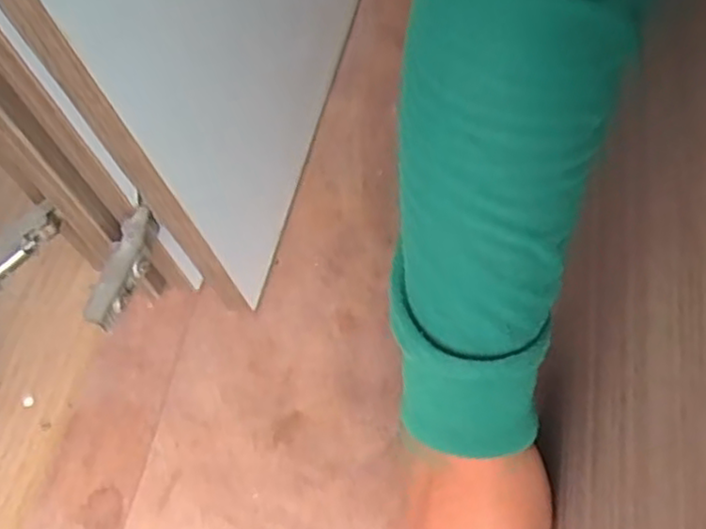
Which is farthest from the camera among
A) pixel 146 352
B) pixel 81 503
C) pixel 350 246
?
pixel 350 246

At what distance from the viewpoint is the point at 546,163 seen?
31.2 centimetres

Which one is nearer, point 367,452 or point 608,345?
point 608,345

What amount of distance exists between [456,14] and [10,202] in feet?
1.38

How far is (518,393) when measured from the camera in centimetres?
34.6

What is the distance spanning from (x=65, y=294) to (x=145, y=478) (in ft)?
0.51

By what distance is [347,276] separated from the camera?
0.54 m

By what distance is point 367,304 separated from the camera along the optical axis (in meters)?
0.53

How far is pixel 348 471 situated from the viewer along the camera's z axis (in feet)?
1.57

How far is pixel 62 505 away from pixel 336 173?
12.33 inches

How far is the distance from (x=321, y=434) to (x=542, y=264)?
0.22m

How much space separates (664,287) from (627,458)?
0.07m

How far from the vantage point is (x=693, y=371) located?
26.6 centimetres

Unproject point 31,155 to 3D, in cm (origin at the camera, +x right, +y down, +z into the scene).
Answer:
(-17.1, -5.8, 38.1)

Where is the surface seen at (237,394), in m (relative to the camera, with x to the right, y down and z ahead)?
(-0.080, 0.089, 0.497)

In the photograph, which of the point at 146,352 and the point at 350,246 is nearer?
the point at 146,352

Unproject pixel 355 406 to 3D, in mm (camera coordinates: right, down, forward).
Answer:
(2, 98, 499)

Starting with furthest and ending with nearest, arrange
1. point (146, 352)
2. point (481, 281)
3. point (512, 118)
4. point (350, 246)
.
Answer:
point (350, 246), point (146, 352), point (481, 281), point (512, 118)

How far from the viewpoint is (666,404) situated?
0.28 m

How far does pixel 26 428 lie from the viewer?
19.22 inches

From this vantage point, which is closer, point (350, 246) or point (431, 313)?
point (431, 313)

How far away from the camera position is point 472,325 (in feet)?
1.11

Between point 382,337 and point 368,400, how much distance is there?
4.8 cm
